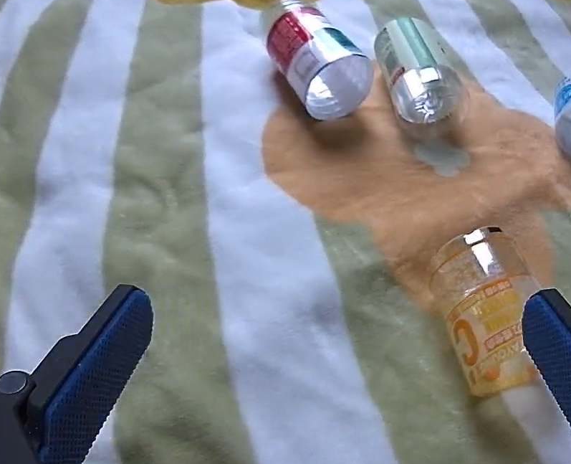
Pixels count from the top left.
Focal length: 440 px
**What's the camera's distance to the surface at (108, 122)? Answer in cm.**
approx. 34.3 cm

**What's farther from the viewpoint: the surface at (198, 87) or the surface at (208, 154)?**
the surface at (198, 87)

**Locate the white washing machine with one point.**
I don't see any white washing machine in this image.

**Point to a striped flower blanket.**
(196, 191)

**Depth to the orange label at (486, 315), please. Answer in cm.**
approx. 20.2 cm

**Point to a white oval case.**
I can't see the white oval case here.

